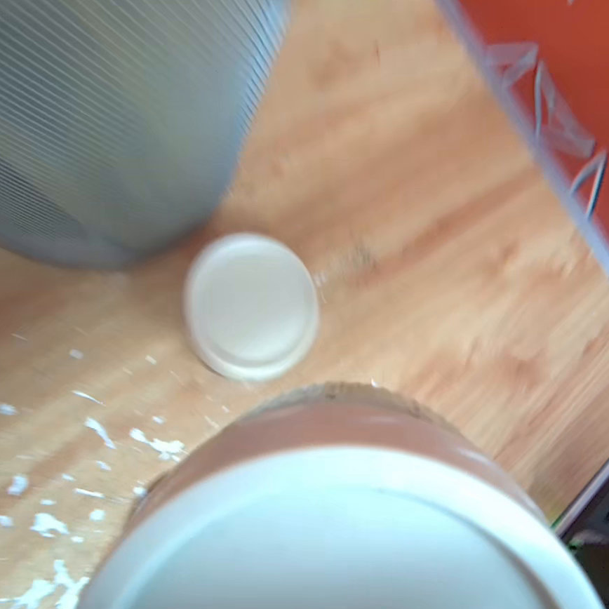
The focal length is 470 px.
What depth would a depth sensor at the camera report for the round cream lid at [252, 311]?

about 285 millimetres

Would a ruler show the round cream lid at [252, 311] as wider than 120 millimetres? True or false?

false

